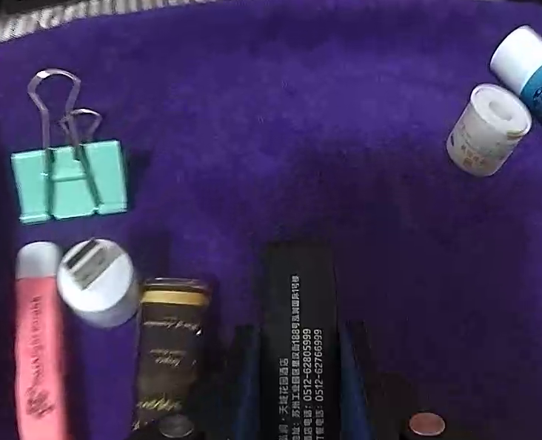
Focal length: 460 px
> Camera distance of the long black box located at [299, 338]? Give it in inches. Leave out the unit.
4.5
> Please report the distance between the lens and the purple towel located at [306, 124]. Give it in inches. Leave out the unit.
7.6
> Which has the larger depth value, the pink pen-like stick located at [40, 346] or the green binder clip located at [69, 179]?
green binder clip
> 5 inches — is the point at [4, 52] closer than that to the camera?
no
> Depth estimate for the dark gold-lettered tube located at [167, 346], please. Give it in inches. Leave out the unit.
5.1
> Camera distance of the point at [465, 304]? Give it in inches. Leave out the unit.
6.2
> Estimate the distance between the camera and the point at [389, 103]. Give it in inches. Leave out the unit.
8.1
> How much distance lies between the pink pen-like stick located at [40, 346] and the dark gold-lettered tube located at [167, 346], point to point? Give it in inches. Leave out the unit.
1.6
